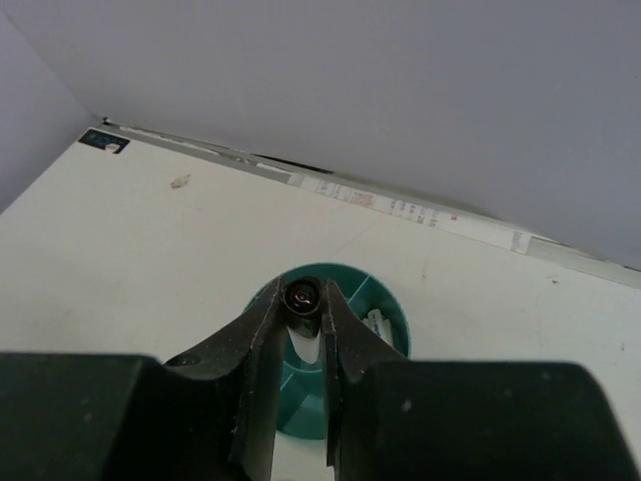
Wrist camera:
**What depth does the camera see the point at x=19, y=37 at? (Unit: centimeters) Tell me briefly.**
Maybe 61.6 cm.

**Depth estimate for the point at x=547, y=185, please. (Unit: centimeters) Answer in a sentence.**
The depth is 40.5 cm.

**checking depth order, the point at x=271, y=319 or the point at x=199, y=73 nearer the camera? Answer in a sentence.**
The point at x=271, y=319 is nearer the lens.

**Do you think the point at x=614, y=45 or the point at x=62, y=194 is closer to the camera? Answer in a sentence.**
It looks like the point at x=614, y=45 is nearer.

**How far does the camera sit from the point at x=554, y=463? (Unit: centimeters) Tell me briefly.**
Approximately 3.0 cm.

